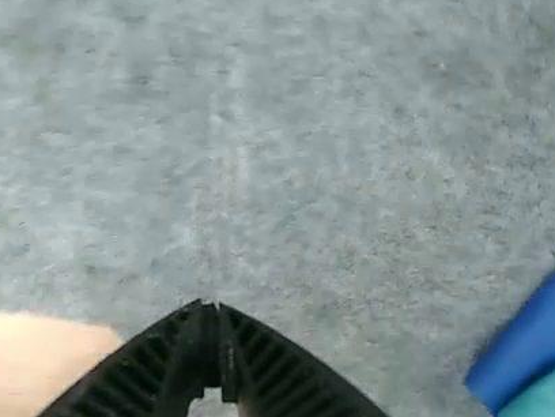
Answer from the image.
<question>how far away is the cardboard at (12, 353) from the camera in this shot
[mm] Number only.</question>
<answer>253</answer>
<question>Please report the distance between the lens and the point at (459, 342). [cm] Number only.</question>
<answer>27.3</answer>
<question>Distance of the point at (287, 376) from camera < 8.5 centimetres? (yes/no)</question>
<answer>no</answer>
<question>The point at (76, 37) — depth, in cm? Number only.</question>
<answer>22.1</answer>
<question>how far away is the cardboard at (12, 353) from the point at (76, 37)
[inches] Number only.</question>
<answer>5.2</answer>
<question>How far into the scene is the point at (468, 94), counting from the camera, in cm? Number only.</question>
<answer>23.9</answer>
